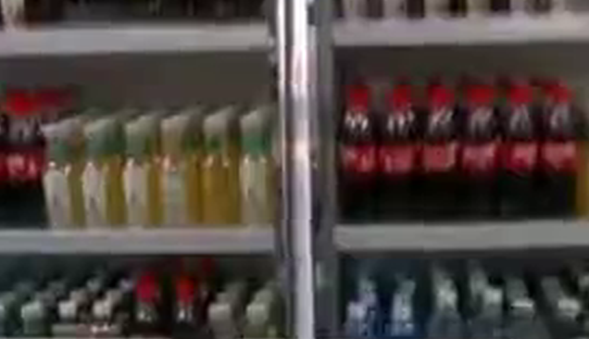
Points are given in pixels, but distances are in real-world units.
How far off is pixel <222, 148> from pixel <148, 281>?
1.0 ft
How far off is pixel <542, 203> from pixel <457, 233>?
0.6 ft
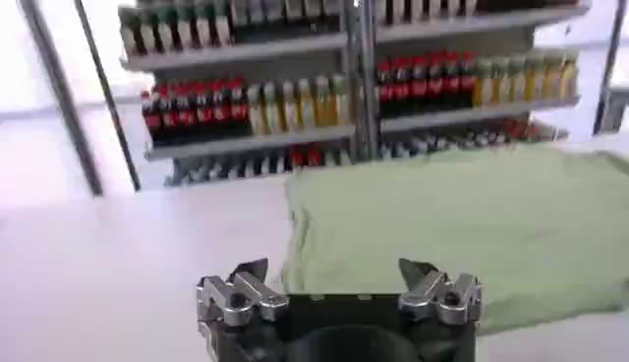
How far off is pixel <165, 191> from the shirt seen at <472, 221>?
1.9 ft
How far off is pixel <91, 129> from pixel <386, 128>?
5.7 ft
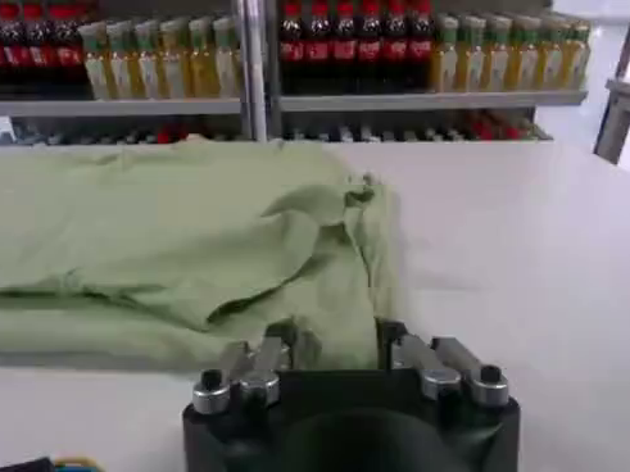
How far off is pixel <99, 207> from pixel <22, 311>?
0.5 ft
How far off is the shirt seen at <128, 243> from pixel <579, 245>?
1.1 ft
